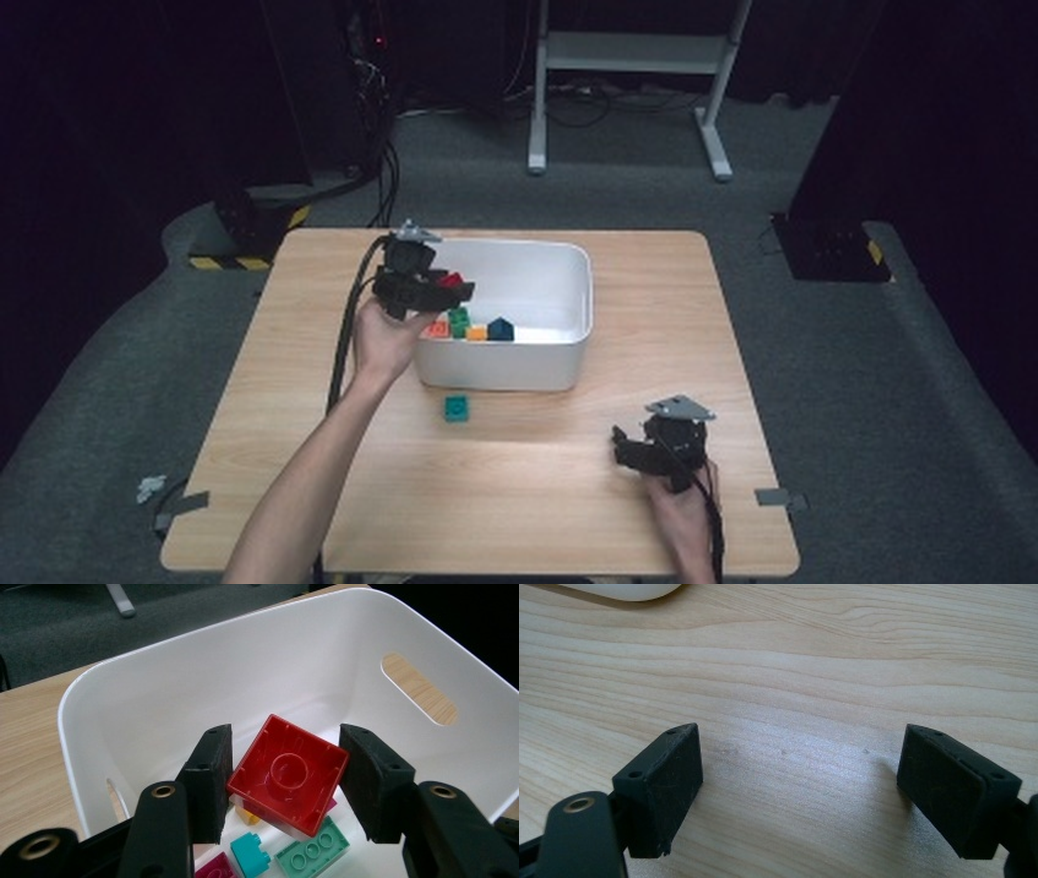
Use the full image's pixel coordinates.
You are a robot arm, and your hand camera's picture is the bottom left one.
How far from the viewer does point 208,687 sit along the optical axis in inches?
8.62

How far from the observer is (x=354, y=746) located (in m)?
0.09

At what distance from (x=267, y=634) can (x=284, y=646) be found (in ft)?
0.09

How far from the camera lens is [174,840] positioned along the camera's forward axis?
54 millimetres

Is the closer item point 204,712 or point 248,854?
point 248,854

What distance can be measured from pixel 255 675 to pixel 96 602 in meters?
1.50

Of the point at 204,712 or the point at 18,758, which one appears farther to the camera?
the point at 18,758

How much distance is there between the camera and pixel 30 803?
24.8 cm

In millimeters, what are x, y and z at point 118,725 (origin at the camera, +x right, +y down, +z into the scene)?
(-99, -4, 186)

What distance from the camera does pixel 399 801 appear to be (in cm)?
7.3

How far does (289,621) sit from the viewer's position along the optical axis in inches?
8.39

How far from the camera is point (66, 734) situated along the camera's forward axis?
0.426ft

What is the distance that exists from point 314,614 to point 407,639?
8.2 centimetres

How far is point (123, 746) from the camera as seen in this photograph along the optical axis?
20.0 centimetres

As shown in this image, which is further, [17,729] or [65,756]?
[17,729]

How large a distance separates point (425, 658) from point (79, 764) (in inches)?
10.07

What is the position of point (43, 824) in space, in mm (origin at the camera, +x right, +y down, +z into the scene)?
(-197, 86, 240)
